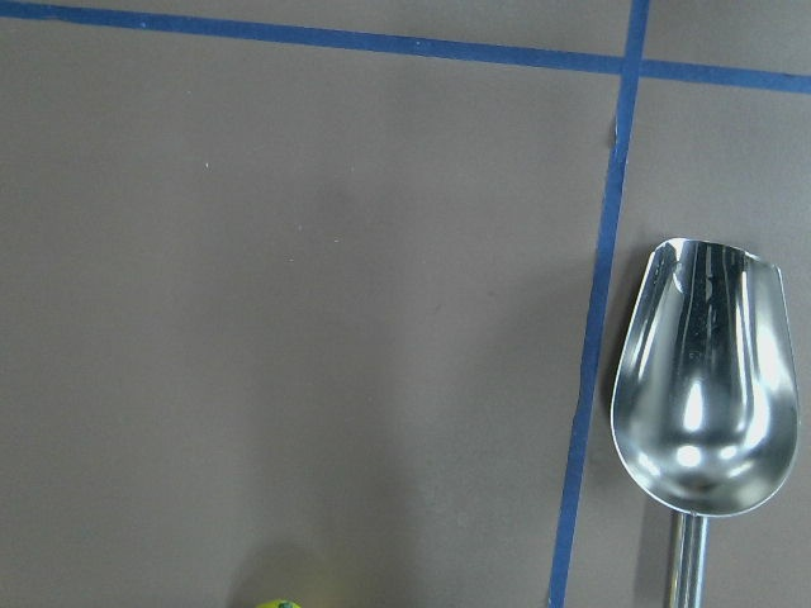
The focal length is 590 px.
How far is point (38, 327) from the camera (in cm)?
36.3
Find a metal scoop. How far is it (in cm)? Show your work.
Position in the image: (702, 393)
Opposite edges: (704, 241), (704, 579)
Size in the image = 579 - 241 = 338 px
Real size ~ 20.2 cm
Depth = focal length * real size / size in the image = 590 * 20.2 / 338 = 35.3 cm
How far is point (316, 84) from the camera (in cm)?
34.3
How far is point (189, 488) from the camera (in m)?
0.365
